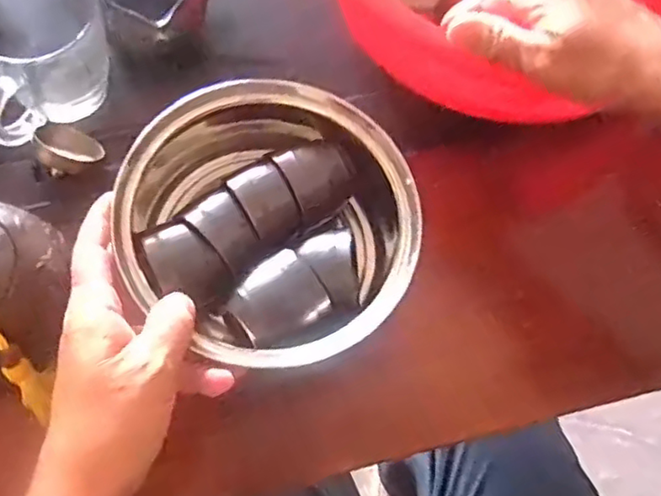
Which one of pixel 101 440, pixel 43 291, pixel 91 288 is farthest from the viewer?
pixel 43 291

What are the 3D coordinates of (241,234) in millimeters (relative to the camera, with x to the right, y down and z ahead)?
(-50, -8, 349)

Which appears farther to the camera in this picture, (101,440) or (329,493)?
(329,493)

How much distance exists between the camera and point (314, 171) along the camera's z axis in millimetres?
367

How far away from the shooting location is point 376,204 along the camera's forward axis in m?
0.414

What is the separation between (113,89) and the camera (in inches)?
18.40

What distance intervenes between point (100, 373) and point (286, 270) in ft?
0.373

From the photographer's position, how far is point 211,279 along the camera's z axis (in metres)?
0.340

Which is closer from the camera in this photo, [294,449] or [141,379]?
[141,379]

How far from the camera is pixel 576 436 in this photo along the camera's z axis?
3.854 feet

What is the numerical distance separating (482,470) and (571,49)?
1.326ft

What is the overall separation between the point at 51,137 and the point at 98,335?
0.227 metres

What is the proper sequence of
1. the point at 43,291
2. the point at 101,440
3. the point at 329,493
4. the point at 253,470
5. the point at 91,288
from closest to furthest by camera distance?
1. the point at 101,440
2. the point at 91,288
3. the point at 43,291
4. the point at 253,470
5. the point at 329,493

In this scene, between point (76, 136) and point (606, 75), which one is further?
point (76, 136)

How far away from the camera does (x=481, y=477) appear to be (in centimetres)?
60.2

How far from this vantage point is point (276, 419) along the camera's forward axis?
43.5 cm

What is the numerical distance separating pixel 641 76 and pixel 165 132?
0.250 m

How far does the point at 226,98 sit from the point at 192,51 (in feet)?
0.510

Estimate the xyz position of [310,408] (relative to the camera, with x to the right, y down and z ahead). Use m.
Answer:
(-0.015, 0.110, 0.443)

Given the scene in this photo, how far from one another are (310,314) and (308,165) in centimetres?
8.8

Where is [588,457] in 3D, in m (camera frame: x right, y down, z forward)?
(0.438, 0.360, 1.163)

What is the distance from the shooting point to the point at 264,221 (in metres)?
0.354

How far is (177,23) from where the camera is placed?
477 millimetres
